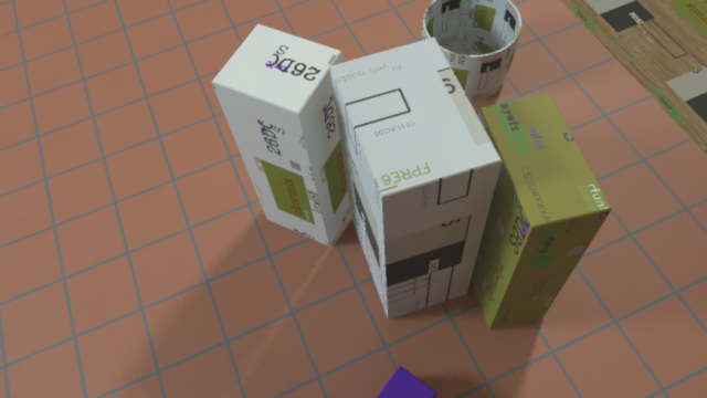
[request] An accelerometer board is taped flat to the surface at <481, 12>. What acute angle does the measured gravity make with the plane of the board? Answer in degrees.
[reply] 2 degrees.
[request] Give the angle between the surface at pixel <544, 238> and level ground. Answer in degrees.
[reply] 90 degrees.
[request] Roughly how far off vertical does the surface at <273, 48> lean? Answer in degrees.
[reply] 90 degrees.
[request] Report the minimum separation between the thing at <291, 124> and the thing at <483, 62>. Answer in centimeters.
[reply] 13.8 centimeters.
